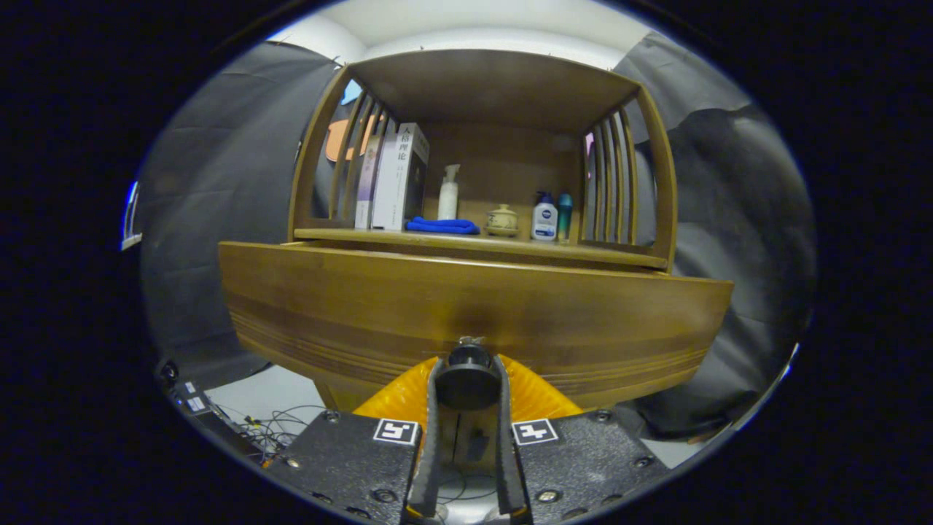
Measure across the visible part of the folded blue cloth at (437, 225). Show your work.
Real size ~ 14.6 cm
Edge pixels: (406, 224), (479, 228)
Size in the image = sqrt((479 - 406)**2 + (228 - 224)**2) = 73 px
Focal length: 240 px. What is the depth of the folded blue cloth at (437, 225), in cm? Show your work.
Distance = focal length * real size / size in the image = 240 * 14.6 / 73 = 48.0 cm
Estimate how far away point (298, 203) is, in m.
0.255
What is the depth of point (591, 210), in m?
0.514
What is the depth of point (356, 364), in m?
0.140
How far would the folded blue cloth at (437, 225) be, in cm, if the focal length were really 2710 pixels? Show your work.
Distance = focal length * real size / size in the image = 2710 * 14.6 / 73 = 542.0 cm
